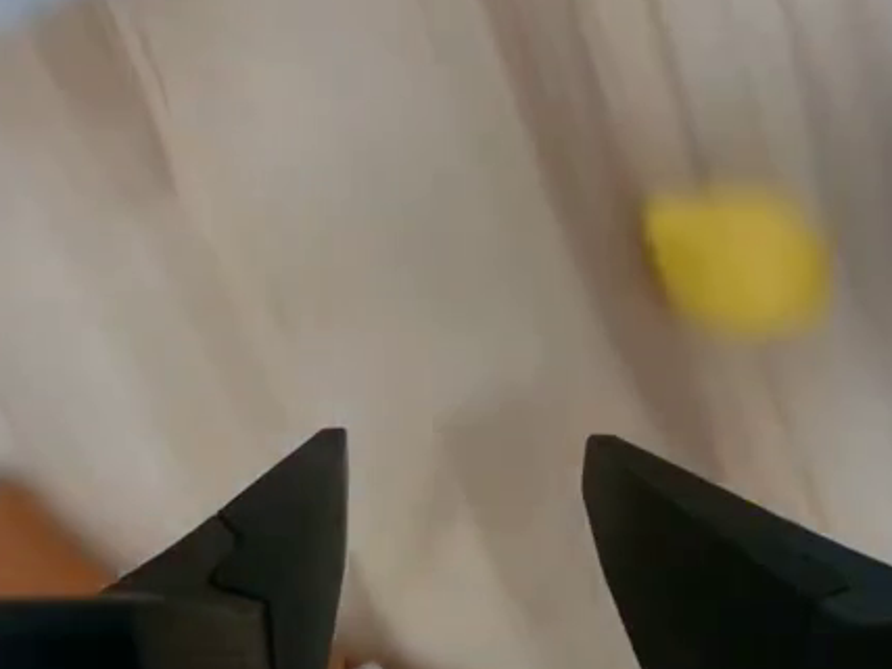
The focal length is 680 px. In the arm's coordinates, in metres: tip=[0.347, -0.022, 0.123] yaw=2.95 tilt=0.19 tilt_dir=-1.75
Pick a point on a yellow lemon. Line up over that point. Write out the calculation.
Yellow lemon: pixel (740, 258)
Going straight down, the gripper lands at: (425, 334)
Offset right in the image ≈ 0.092 m
Offset up in the image ≈ 0.029 m
Image right, in the arm's axes = (cos(yaw), sin(yaw)) = (cos(2.95), sin(2.95)) = (-0.982, 0.190)
Image up, in the arm's axes = (-sin(yaw), cos(yaw)) = (-0.190, -0.982)
Move = offset right * image right + offset up * image up = 0.092 * (-0.982, 0.190) + 0.029 * (-0.190, -0.982) = (-0.096, -0.011) m
Goal = tip + move = (0.347, -0.022) + (-0.096, -0.011) = (0.251, -0.033) m
Length of the move = sqrt((-0.096)^2 + (-0.011)^2) = 0.097 m
Lined up to begin with (within 0.02 m)? 0.097 >= 0.02, so no
